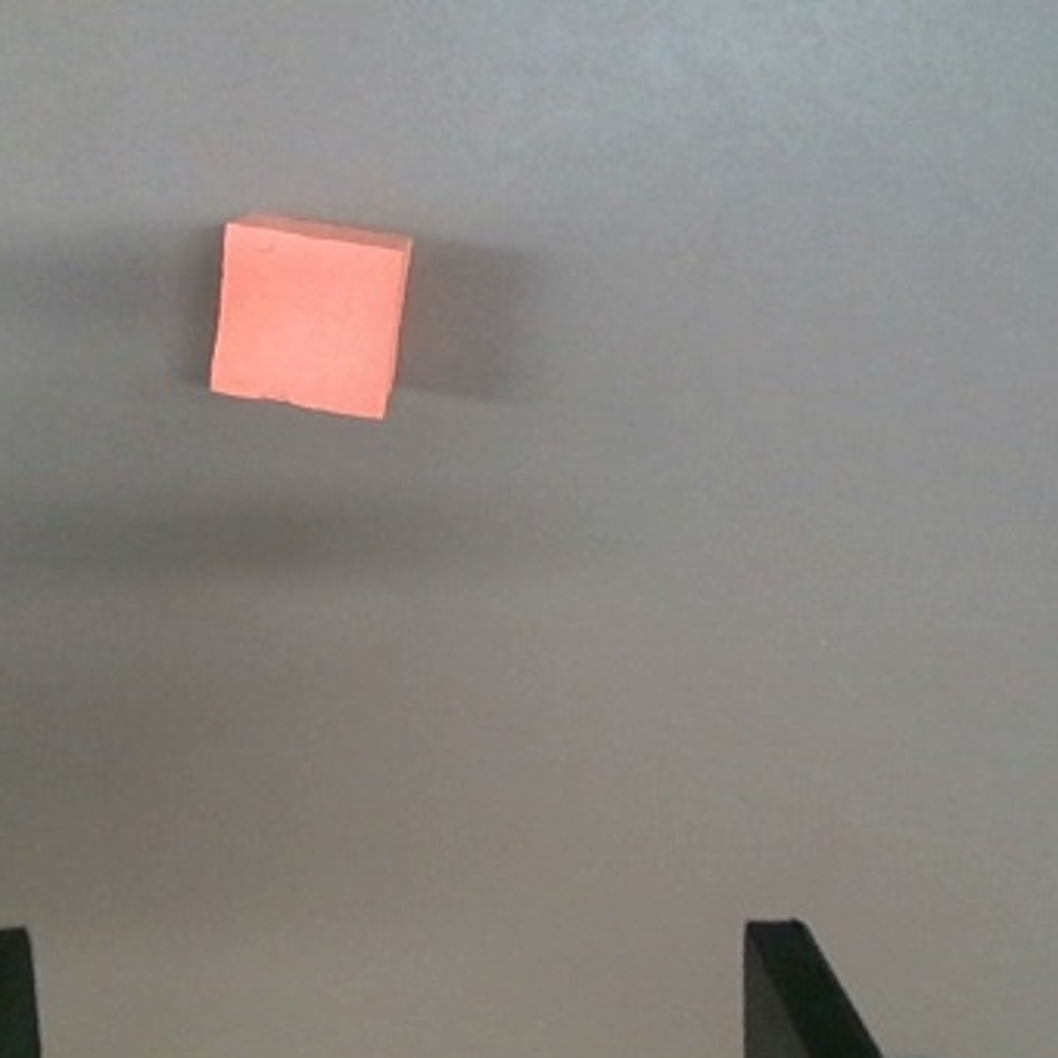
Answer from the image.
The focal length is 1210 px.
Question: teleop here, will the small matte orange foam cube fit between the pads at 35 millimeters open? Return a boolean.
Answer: False

